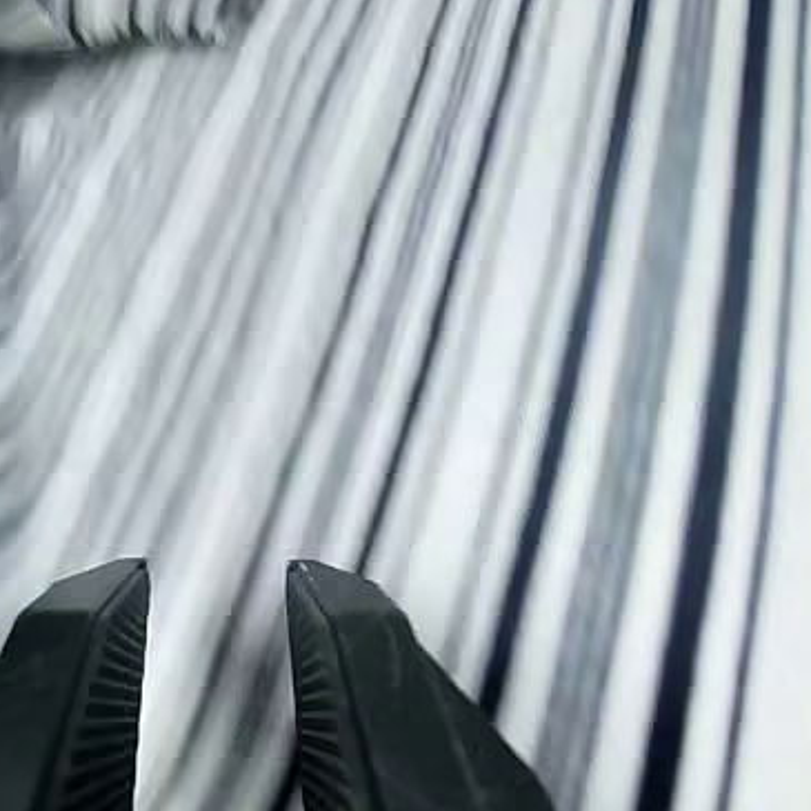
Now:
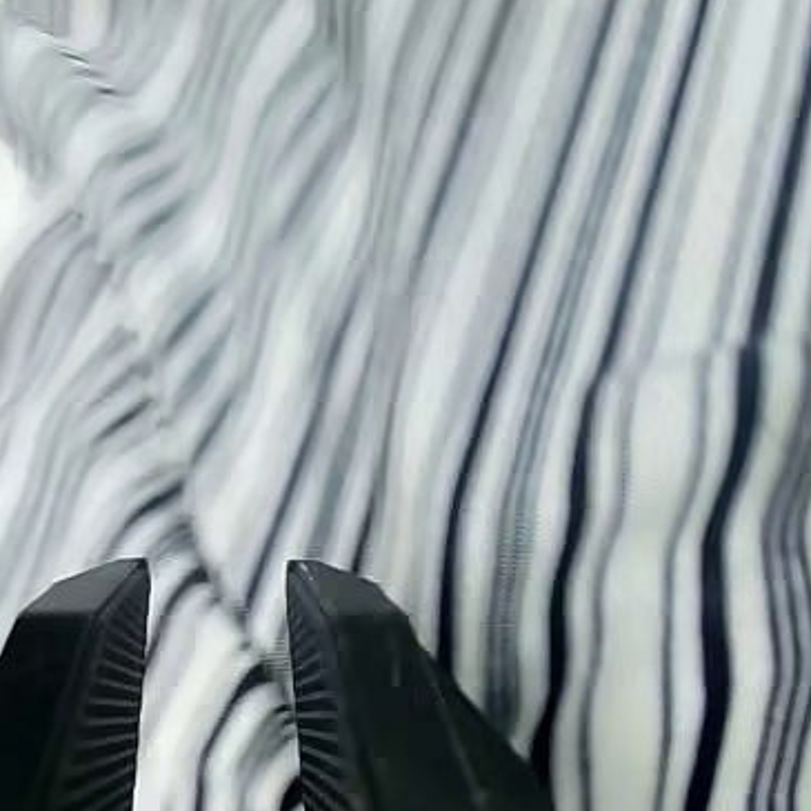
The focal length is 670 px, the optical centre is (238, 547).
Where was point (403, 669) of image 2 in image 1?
on the gripper
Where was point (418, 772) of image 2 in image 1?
on the gripper
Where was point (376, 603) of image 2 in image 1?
on the gripper
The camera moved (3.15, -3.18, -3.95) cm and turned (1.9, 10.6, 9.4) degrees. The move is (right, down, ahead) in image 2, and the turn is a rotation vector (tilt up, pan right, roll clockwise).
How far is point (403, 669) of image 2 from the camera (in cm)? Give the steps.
Match in image 1: it moves with the camera, so can't triangulate
Depth by eye ≈ 6.7 cm
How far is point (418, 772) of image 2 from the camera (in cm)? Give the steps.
Match in image 1: it moves with the camera, so can't triangulate
Depth by eye ≈ 5.8 cm
